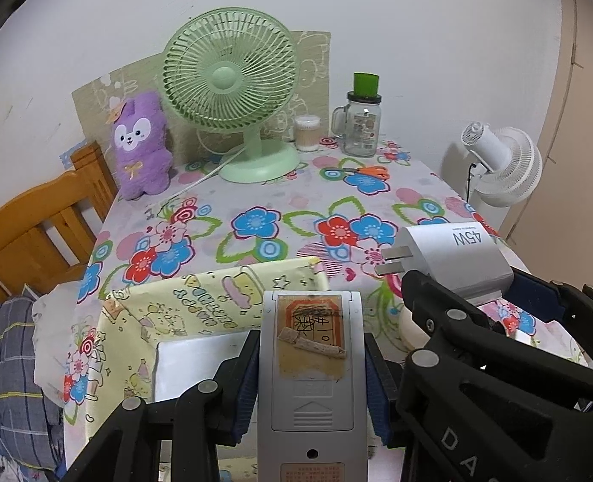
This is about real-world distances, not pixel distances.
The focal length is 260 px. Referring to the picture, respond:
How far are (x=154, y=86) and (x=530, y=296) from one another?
2.146ft

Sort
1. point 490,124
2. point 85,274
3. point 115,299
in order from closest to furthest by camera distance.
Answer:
point 115,299 → point 85,274 → point 490,124

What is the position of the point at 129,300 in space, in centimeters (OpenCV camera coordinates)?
(-15.0, 4.9, 19.5)

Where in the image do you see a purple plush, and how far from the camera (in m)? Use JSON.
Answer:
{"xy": [138, 141], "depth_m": 0.426}

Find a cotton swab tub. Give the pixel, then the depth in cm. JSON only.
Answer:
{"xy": [307, 133], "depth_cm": 54.9}

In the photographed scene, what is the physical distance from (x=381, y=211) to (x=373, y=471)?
0.357 m

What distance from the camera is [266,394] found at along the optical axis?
0.284 feet

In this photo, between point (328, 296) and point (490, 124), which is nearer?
point (328, 296)

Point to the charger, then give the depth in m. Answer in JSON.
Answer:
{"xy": [451, 257], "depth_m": 0.109}

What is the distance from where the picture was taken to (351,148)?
0.540 meters

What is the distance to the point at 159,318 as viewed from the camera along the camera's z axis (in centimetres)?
21.6

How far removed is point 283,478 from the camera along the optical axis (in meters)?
0.066

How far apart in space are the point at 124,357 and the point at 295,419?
18.2 centimetres

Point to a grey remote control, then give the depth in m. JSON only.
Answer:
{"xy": [312, 403], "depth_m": 0.084}

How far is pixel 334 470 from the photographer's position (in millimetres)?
68

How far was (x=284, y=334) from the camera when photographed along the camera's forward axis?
100 mm

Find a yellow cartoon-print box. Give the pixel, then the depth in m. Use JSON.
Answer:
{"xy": [203, 308], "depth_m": 0.219}

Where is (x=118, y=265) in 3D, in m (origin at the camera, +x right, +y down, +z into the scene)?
(-0.285, 0.031, 0.349)

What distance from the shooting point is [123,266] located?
0.347 m

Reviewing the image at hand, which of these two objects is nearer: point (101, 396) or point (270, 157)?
point (101, 396)

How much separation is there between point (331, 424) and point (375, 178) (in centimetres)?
46.4

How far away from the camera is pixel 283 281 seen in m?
0.215

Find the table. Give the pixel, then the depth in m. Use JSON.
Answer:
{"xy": [306, 203], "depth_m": 0.427}
